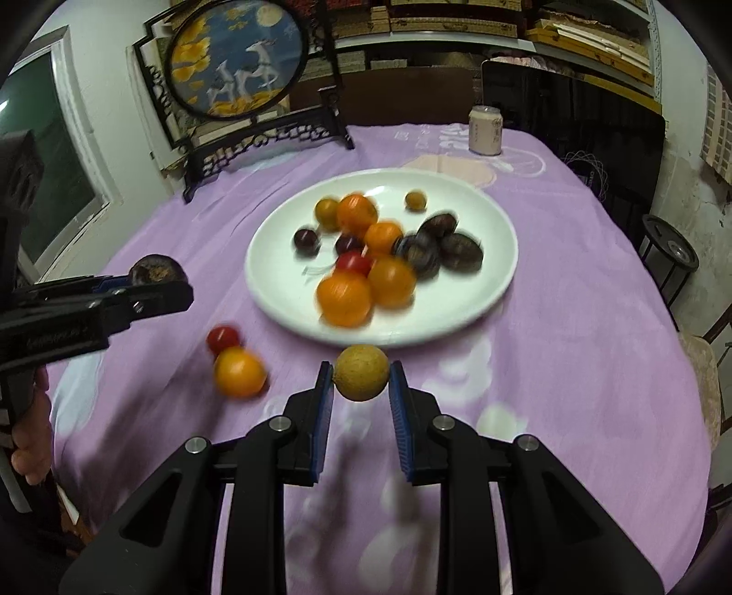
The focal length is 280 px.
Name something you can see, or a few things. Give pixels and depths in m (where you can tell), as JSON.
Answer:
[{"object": "orange fruit", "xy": [239, 372], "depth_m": 0.176}, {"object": "pale can", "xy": [486, 129], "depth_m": 0.399}, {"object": "small tan round fruit", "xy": [362, 372], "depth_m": 0.109}, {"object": "red tomato", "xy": [223, 338], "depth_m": 0.203}, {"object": "dark carved stand", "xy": [238, 69]}]

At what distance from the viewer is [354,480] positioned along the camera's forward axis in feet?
0.474

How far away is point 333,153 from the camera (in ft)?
1.697

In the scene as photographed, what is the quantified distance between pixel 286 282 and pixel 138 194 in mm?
1407

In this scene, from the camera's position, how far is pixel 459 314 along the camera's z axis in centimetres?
19.0

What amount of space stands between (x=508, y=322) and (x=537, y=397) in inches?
2.55

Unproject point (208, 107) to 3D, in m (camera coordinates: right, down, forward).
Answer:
(-0.323, -0.400, 0.424)

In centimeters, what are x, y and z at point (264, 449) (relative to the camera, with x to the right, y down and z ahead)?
(-2.6, 4.0, 6.3)

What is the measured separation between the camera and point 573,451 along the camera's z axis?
0.123m

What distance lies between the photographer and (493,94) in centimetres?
229.0

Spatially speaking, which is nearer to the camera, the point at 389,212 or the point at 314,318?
the point at 314,318

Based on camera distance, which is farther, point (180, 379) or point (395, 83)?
point (395, 83)

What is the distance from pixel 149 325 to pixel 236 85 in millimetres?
495

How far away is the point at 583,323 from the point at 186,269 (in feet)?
1.415

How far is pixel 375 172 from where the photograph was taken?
0.336 metres

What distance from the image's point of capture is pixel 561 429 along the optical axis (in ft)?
0.446

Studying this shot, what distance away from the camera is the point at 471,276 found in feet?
0.758

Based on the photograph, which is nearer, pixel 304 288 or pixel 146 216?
pixel 304 288
